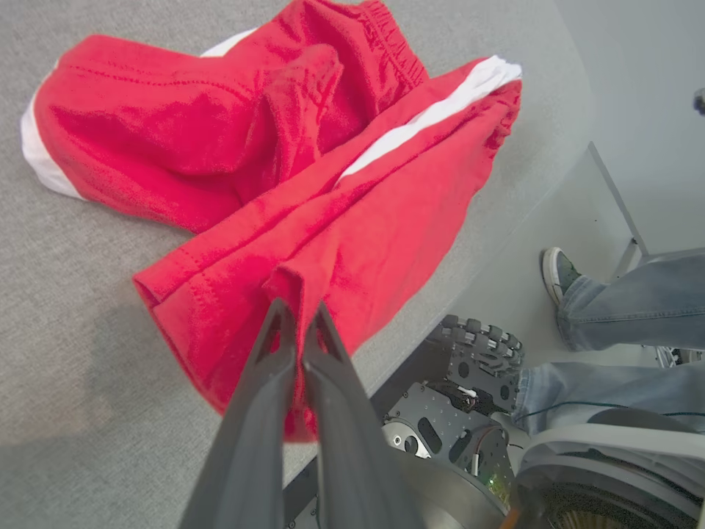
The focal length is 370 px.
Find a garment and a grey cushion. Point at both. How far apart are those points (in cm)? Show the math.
Garment: at (692, 302), depth ≈ 64.7 cm
Grey cushion: at (26, 419), depth ≈ 14.1 cm
Difference across the image ≈ 83.7 cm
Depth difference = 64.7 - 14.1 = 50.6 cm
Total distance = √(difference across the image² + depth difference²) = √(83.7² + 50.6²) = 97.8 cm
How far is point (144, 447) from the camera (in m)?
0.16
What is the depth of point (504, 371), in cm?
57.1
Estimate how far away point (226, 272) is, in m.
0.14
